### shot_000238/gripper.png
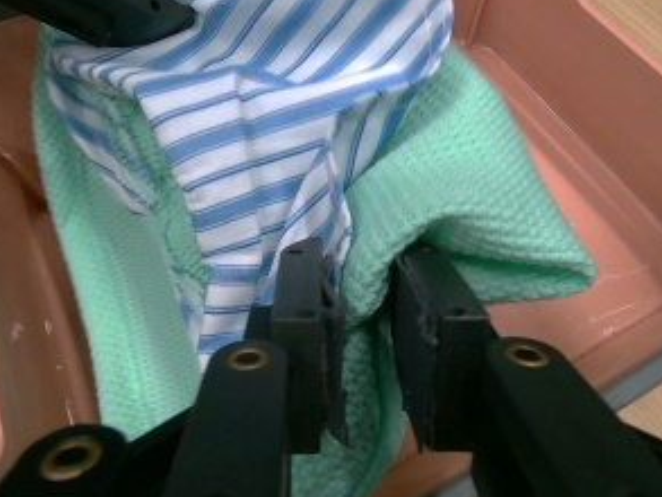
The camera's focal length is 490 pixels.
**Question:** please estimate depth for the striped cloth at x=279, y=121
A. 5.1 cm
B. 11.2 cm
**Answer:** B

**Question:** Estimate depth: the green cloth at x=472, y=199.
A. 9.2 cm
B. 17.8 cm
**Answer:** A

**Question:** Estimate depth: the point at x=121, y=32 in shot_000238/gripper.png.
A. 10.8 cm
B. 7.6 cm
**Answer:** A

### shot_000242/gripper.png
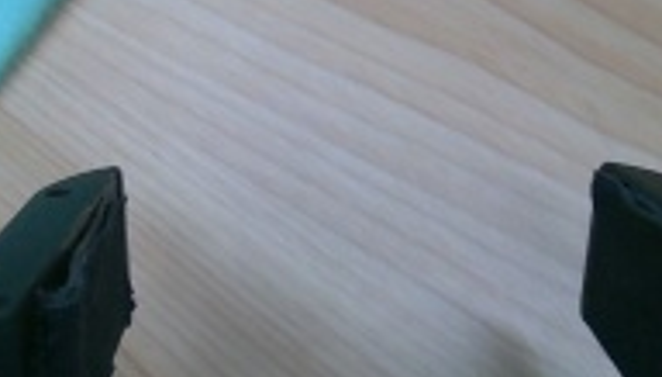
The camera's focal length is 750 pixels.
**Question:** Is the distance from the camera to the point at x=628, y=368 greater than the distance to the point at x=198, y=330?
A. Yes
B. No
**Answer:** B

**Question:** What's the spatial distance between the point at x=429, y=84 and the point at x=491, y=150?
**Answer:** 1.8 cm

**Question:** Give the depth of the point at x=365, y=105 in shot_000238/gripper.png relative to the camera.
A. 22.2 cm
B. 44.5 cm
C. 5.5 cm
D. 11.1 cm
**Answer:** D

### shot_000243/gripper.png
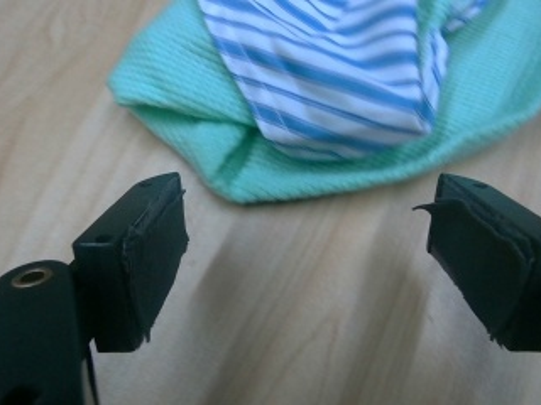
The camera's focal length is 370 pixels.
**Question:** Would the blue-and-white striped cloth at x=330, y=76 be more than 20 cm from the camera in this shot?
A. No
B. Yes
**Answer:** A

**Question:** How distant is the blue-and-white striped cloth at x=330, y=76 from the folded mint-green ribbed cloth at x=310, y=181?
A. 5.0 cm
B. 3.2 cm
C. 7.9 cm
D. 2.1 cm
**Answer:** B

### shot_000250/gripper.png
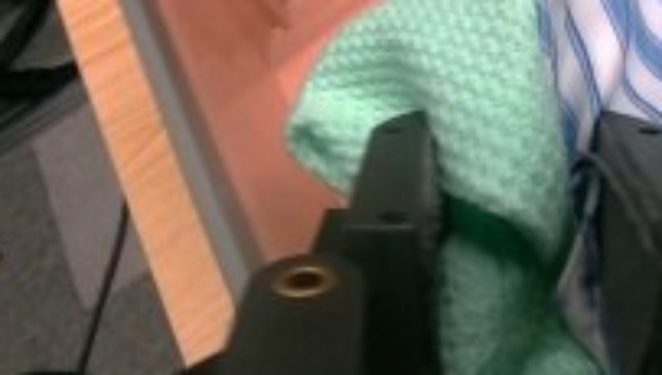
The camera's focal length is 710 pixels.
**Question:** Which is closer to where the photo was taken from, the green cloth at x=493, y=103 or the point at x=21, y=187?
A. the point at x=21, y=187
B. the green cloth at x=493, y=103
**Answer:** B

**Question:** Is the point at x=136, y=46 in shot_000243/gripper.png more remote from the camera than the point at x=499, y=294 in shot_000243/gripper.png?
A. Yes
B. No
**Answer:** A

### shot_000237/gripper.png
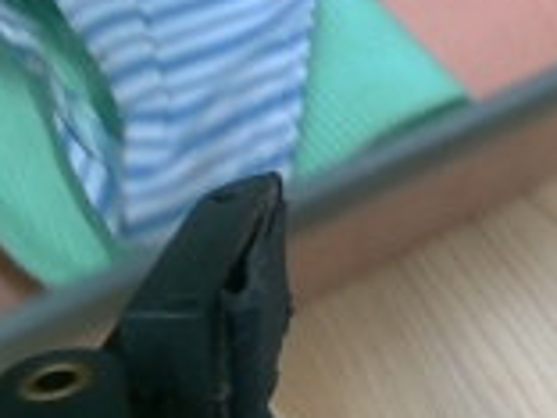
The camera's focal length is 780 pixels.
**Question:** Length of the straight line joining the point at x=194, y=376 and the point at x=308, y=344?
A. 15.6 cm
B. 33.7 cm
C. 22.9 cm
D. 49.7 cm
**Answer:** A

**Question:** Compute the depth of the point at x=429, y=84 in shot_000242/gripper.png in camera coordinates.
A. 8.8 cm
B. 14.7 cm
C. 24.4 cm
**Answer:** B

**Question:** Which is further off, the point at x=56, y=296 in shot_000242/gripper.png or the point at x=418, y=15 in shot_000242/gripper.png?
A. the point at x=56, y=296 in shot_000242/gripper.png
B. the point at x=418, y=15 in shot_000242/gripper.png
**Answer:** B

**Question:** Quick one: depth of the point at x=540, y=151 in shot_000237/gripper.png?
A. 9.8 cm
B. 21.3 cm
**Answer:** B

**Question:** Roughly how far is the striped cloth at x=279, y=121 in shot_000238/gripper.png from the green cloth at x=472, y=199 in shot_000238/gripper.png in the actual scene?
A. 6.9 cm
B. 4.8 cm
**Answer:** B

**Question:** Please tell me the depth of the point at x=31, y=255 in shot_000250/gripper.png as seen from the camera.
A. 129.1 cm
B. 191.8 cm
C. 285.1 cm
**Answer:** A

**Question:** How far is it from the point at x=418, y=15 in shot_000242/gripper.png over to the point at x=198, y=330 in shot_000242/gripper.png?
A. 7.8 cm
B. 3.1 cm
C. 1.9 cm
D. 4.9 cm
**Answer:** A

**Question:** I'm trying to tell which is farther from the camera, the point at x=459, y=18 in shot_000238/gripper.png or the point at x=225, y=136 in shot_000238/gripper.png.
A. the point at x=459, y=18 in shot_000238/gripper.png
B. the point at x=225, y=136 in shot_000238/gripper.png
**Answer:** A

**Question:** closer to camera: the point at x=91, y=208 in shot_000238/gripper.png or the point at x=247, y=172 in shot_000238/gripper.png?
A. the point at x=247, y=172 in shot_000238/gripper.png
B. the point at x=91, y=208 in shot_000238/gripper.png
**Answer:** A

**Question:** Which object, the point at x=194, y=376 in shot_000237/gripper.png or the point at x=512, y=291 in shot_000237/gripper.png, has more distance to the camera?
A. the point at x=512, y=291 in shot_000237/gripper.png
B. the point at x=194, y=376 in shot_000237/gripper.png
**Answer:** A

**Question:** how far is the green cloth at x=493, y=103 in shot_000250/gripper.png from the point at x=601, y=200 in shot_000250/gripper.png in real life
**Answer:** 2.1 cm

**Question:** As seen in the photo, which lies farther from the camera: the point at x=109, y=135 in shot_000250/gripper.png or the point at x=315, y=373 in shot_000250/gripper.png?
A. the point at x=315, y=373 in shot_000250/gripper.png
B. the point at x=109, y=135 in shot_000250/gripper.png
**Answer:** B

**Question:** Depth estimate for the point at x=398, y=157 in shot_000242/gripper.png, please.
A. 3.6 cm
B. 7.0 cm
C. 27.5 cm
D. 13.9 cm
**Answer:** D

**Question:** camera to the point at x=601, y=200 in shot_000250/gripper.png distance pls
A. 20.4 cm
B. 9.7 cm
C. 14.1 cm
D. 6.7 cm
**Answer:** B

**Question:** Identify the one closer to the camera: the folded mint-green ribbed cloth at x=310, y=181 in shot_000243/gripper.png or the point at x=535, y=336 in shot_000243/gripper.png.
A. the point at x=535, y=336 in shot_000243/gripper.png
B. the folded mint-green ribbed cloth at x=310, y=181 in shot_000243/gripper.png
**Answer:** A

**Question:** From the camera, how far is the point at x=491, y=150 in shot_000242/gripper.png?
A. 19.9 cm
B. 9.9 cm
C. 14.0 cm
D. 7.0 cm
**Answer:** C

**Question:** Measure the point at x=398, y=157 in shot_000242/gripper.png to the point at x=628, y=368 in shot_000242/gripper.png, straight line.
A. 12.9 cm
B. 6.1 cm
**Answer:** B

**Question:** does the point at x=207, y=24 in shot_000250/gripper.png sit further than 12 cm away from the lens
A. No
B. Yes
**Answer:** B

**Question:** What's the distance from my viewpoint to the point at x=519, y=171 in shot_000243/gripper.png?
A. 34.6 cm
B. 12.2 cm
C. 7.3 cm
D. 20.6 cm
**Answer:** B

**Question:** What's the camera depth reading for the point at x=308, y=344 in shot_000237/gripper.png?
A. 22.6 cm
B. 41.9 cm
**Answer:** A

